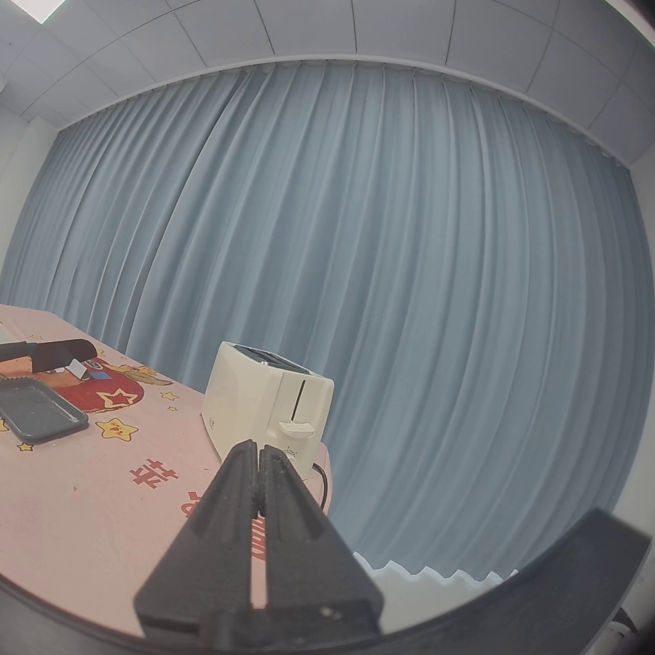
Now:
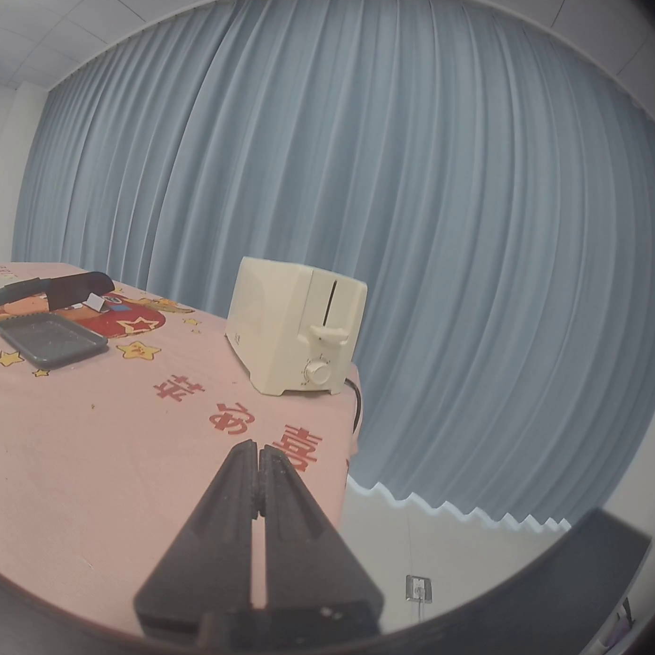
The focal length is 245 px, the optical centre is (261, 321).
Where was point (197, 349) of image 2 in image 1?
[173, 430]
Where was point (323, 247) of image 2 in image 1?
[301, 321]
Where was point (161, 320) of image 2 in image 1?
[139, 394]
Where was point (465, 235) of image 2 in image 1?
[436, 310]
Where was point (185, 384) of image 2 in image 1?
[160, 470]
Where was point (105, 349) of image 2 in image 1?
[85, 426]
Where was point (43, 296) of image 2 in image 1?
[28, 359]
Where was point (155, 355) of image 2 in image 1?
[133, 435]
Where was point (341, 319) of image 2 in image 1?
[308, 415]
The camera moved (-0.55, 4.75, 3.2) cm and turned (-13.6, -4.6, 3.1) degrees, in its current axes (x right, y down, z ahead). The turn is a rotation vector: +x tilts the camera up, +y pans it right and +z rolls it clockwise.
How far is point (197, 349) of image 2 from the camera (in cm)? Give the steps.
Match in image 1: (173, 430)
Lens distortion: too large to triangulate
Estimated depth ≈ 37.3 cm
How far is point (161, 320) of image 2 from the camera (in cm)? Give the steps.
Match in image 1: (139, 394)
Lens distortion: too large to triangulate
Estimated depth ≈ 46.4 cm
